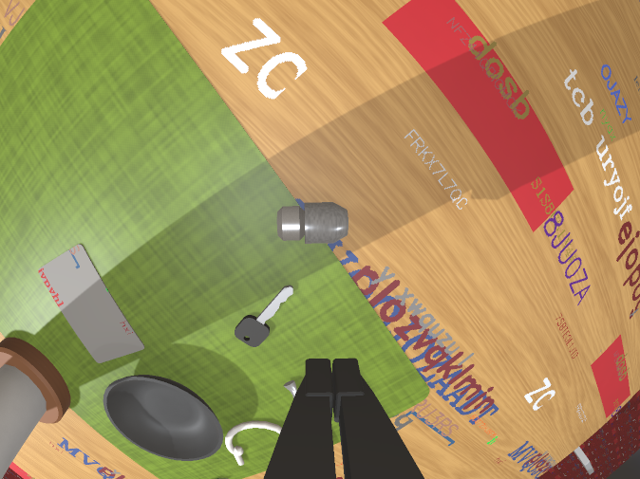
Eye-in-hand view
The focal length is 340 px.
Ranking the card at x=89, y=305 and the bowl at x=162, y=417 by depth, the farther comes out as the bowl.
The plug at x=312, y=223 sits 16.7 cm from the camera.
